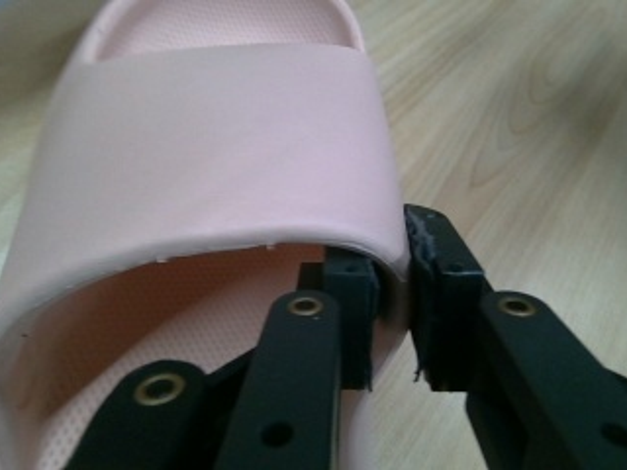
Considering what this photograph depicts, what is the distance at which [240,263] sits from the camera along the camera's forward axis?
141 mm

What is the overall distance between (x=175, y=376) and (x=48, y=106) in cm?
13.2

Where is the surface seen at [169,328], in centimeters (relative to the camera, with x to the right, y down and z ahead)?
(-4.1, 2.7, 12.6)

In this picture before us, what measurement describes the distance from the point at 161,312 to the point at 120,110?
0.201 ft

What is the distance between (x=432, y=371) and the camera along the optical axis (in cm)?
8.0

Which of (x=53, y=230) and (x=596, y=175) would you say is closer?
(x=53, y=230)

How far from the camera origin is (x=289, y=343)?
0.06 metres

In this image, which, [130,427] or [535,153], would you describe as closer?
[130,427]

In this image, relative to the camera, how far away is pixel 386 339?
0.09 meters

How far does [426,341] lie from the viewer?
0.08m

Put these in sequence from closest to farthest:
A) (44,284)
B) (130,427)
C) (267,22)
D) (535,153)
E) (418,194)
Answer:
(130,427)
(44,284)
(267,22)
(418,194)
(535,153)

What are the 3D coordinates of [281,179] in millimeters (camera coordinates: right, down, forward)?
(-6, -11, 81)

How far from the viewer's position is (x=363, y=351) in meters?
0.08

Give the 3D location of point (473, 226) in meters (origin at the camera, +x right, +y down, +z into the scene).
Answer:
(0.073, -0.004, 0.189)

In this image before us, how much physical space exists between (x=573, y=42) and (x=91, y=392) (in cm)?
31.1

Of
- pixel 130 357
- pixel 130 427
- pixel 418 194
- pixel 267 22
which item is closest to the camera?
pixel 130 427

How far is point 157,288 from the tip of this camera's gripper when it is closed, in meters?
0.07

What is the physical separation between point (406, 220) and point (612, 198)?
0.19m

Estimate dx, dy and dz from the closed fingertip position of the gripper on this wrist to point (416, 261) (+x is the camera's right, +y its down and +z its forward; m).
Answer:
(0.004, 0.003, -0.026)

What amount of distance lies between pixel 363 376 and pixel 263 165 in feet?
0.14

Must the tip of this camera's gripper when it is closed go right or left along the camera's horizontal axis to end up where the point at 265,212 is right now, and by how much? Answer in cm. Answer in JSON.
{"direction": "left", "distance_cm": 2.6}

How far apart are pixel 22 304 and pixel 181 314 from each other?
0.06 m

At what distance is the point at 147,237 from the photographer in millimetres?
72

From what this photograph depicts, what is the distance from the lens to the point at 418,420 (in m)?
0.15

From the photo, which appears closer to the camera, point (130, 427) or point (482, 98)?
point (130, 427)

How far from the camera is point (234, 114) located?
0.289 feet

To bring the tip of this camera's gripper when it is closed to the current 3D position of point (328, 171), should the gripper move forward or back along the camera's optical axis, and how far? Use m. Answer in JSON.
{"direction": "back", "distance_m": 0.025}
